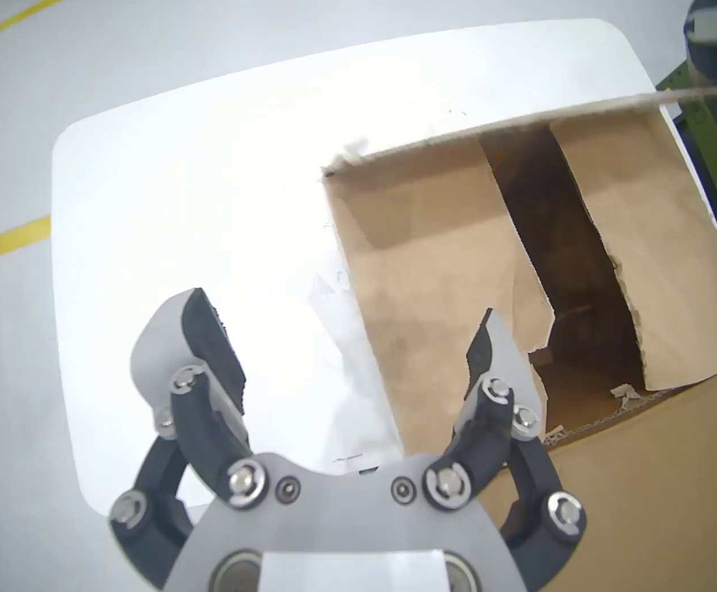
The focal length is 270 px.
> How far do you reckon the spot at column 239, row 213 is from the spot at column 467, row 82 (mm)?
~391 mm.
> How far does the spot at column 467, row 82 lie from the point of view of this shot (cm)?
~40.2 cm.
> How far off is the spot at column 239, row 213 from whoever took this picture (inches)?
~14.5 in.
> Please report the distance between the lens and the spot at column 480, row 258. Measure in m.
~0.189 m.
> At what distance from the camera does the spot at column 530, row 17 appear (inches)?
~18.9 in.
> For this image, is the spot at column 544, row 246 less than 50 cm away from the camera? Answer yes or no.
Yes.
